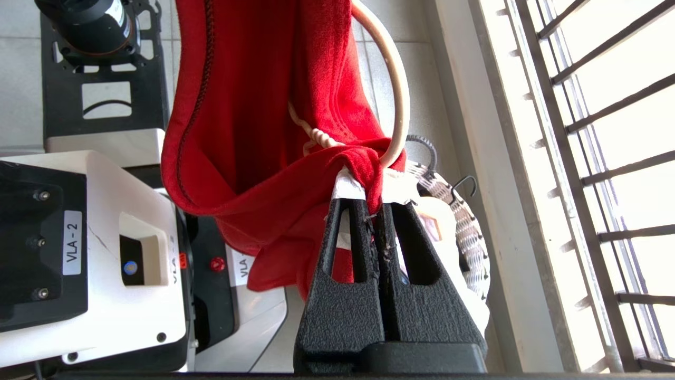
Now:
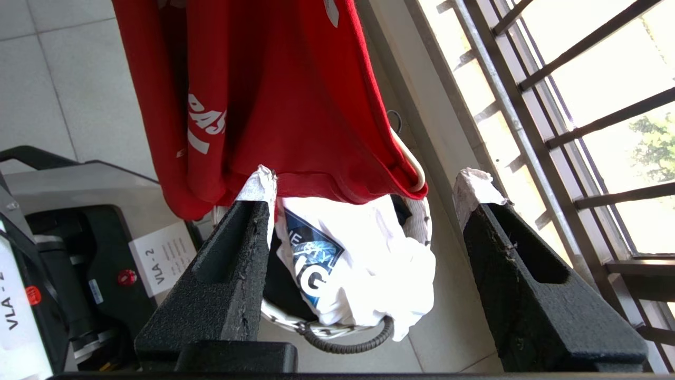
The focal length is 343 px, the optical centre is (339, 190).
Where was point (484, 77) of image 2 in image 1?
[550, 165]
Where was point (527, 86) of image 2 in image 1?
[589, 182]
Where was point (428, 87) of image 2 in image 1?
[495, 161]
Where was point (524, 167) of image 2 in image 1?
[573, 251]
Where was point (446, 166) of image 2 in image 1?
[495, 233]
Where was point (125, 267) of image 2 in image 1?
[218, 255]
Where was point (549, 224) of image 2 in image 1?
[588, 308]
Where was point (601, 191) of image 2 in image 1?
[642, 291]
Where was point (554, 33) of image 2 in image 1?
[622, 143]
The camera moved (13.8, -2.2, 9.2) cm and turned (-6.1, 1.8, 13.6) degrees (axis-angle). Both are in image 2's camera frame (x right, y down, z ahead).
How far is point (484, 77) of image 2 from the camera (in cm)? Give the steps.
Match in image 1: (550, 165)
Lens distortion: small
Without the rotation = (550, 165) rotated by (6.1, -1.8, -13.6) degrees = (524, 81)
Shift in x = 524 - 484 = 40 px
Pixels from centre = 524 - 339 = 185 px
Depth = (focal length · move right - pixels from centre · move ahead) / shift = (343 · 13.8 - 185 · 9.2) / 40 = (4733.4 - 1702) / 40 = 3031.4 / 40 = 75.8 cm
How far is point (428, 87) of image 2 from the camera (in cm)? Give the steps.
Match in image 1: (495, 161)
Lens distortion: small
Without the rotation = (495, 161) rotated by (6.1, -1.8, -13.6) degrees = (470, 90)
Shift in x = 470 - 428 = 42 px
Pixels from centre = 470 - 339 = 131 px
Depth = (focal length · move right - pixels from centre · move ahead) / shift = (343 · 13.8 - 131 · 9.2) / 42 = (4733.4 - 1205.2) / 42 = 3528.2 / 42 = 84.0 cm
